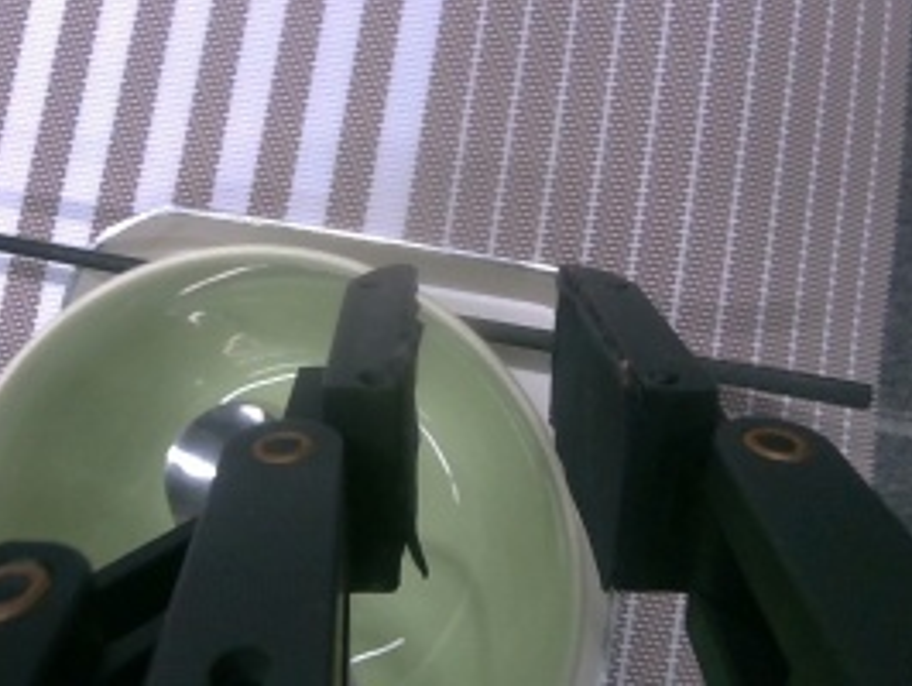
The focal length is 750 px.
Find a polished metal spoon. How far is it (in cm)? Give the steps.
Position in the image: (193, 454)
Endpoints: (168, 501), (242, 403)
Apparent size = √((242 − 168)² + (501 − 403)²) = 123 px
Physical size ≈ 3.0 cm
Depth = focal length × physical size / apparent size = 750 × 3.0 / 123 = 18.3 cm
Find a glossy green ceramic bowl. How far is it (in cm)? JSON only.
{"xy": [193, 334], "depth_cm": 17.0}
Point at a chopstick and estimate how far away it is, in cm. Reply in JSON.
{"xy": [780, 382], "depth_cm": 17.3}
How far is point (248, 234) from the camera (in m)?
0.211
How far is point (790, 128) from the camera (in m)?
0.210
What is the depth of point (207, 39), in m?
0.219
